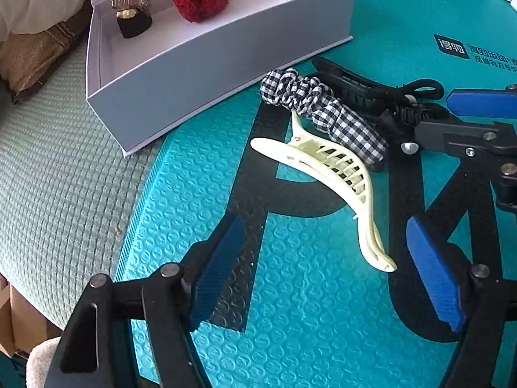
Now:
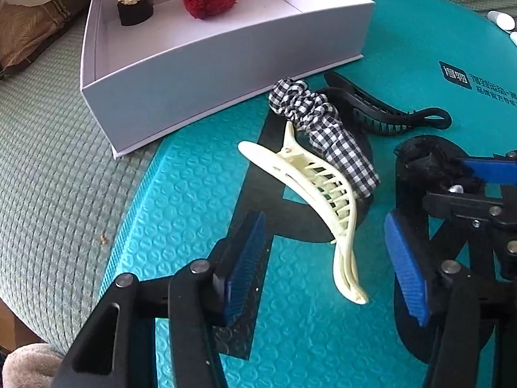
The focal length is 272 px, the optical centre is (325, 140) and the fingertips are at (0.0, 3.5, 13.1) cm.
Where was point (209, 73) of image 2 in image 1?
[200, 69]
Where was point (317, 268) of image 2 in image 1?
[309, 242]
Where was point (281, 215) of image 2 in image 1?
[274, 193]
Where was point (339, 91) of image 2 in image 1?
[326, 74]
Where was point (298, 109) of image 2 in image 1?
[296, 93]
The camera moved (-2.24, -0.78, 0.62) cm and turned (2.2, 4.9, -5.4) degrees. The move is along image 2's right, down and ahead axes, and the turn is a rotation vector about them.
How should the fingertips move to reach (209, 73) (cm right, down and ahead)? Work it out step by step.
Same point in image 1: (200, 69)
Lens distortion: too large to triangulate
Estimated depth ≈ 15.5 cm
Right of the camera ≈ -7.3 cm
Down from the camera ≈ -4.2 cm
From the fingertips = (right, down, depth) − fingertips = (-7.3, -4.2, 15.5) − (0.0, 3.5, 13.1) = (-7.3, -7.7, 2.4) cm
If I closed now, would that point be between the fingertips? no
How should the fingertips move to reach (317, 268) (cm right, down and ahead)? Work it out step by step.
Same point in image 1: (309, 242)
Lens distortion: large, but it mostly cancels out here
With the camera's turn undone = (309, 242) rotated by (-2.2, -4.9, 5.4) degrees = (275, 252)
Shift in x = 275 − 317 = -42 px
Pixels from centre = 275 − 325 = -50 px
Depth = (focal length × move right − pixels from centre × move ahead) ÷ shift = (272 × (-2.24) − (-50) × 0.62) ÷ (-42) = (-609.28 − (-31)) ÷ (-42) = -578.28 ÷ (-42) = 13.8 cm
Right of the camera ≈ -0.5 cm
Down from the camera ≈ 7.1 cm
From the fingertips = (right, down, depth) − fingertips = (-0.5, 7.1, 13.8) − (0.0, 3.5, 13.1) = (-0.5, 3.6, 0.7) cm
If I closed now, would that point be between the fingertips? no
